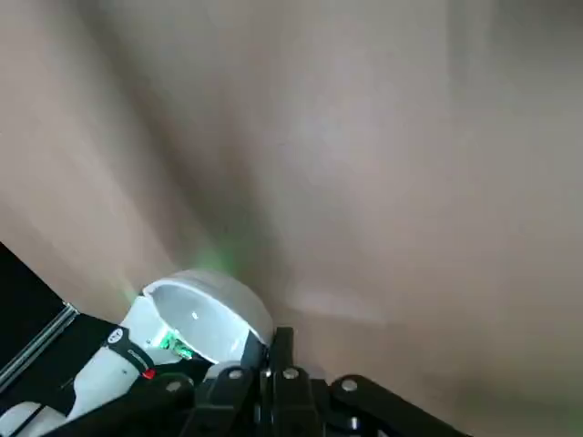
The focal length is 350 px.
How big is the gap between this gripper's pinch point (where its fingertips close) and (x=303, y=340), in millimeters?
557

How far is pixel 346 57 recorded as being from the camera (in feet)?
0.991

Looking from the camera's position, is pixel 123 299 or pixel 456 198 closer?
pixel 456 198

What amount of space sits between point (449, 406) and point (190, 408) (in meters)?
0.663

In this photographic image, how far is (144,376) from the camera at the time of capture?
531mm

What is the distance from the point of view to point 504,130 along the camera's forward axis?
287 mm

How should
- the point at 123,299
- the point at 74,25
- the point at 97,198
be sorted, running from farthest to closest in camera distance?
1. the point at 123,299
2. the point at 97,198
3. the point at 74,25

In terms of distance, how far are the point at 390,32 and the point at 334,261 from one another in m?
0.295

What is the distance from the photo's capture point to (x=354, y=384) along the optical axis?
0.329ft

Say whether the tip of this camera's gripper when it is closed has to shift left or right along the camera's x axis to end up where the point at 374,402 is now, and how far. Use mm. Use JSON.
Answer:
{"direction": "right", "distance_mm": 30}

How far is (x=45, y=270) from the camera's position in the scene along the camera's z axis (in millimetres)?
1134

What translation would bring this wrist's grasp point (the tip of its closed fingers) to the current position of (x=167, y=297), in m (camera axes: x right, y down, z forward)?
(-0.054, -0.016, 0.019)

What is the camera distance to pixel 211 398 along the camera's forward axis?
0.314 ft

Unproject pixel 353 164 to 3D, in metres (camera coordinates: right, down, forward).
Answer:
(0.064, -0.058, 0.369)

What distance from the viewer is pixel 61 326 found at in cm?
133.6

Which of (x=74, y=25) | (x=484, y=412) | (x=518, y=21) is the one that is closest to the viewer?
(x=518, y=21)

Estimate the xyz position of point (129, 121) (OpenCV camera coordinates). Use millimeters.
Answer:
(-221, -134, 475)

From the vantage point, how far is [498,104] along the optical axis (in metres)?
0.276

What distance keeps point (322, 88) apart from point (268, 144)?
0.319ft

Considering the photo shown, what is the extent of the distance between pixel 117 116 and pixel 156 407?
0.477 meters

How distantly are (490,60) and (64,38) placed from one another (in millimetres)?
468

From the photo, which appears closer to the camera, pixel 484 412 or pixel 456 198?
pixel 456 198

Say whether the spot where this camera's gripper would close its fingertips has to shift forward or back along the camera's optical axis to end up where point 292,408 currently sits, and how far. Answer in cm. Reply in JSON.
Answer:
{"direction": "back", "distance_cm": 6.9}

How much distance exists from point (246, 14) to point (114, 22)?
169 millimetres

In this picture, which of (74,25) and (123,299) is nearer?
(74,25)

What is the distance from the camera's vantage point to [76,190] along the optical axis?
67.4 centimetres

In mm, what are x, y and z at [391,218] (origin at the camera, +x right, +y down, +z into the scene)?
(111, -1, 396)
